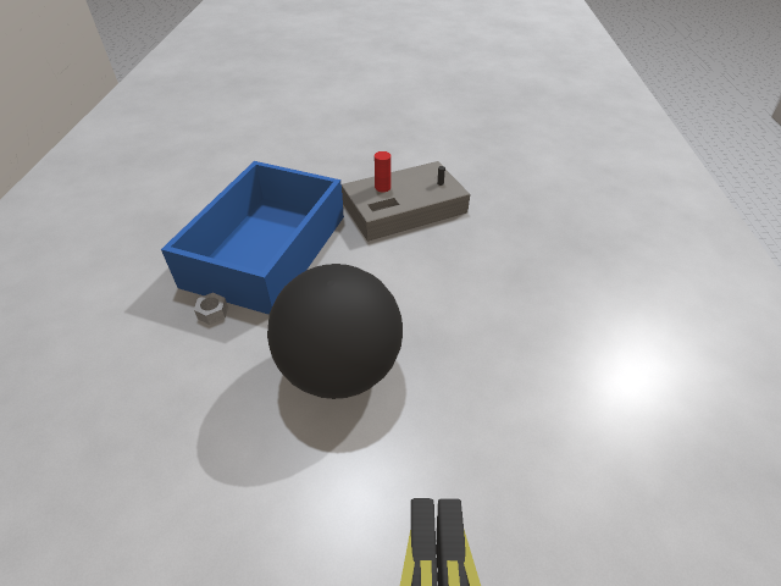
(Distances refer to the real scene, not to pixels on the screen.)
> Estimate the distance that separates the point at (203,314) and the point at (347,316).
0.11 metres
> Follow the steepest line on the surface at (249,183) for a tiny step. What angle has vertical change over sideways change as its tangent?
90 deg
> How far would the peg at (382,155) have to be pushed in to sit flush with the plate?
0.03 metres
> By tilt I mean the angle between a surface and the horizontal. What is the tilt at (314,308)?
24 deg
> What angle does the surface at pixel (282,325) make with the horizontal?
52 deg
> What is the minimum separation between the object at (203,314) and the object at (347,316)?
0.05 metres
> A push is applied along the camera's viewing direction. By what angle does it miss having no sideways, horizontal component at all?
44 deg
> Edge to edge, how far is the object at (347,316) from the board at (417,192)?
0.08 metres
